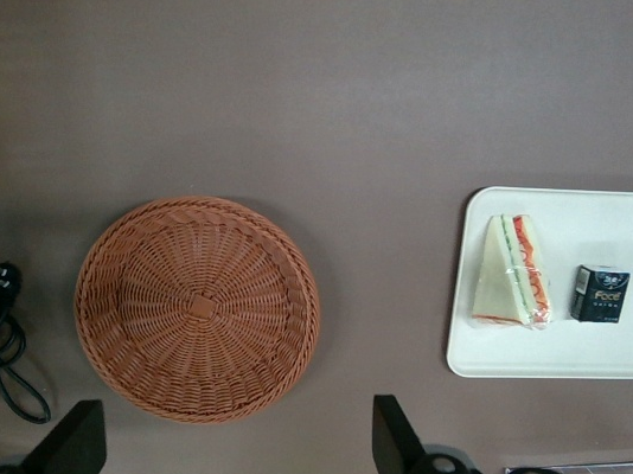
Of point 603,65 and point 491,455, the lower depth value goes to point 603,65.
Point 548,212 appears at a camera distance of 23.9 inches.
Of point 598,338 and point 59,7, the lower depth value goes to point 59,7.
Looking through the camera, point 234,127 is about 21.7 inches away.
